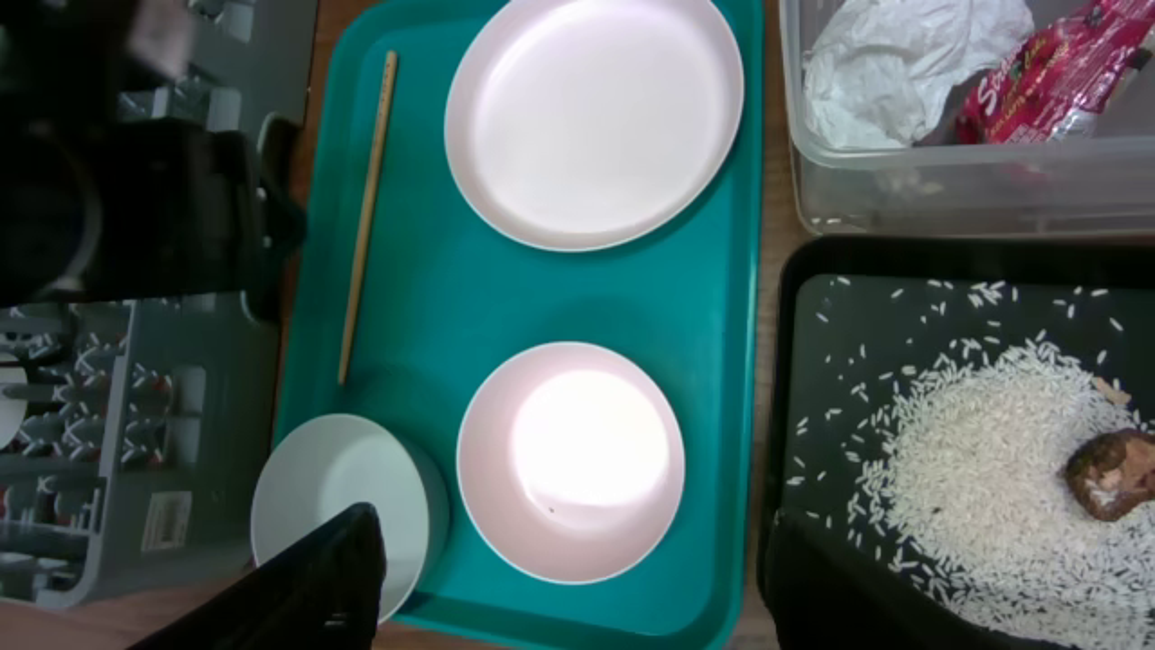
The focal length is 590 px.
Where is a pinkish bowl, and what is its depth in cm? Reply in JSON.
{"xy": [572, 459], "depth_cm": 33.4}
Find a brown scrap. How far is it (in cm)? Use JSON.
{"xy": [1110, 473], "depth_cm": 25.0}
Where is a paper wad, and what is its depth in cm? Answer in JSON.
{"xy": [903, 74], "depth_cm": 28.1}
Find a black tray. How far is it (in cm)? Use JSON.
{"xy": [831, 307], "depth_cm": 31.3}
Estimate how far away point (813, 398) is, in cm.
30.9
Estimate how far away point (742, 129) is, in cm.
33.6
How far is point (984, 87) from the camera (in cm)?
28.1
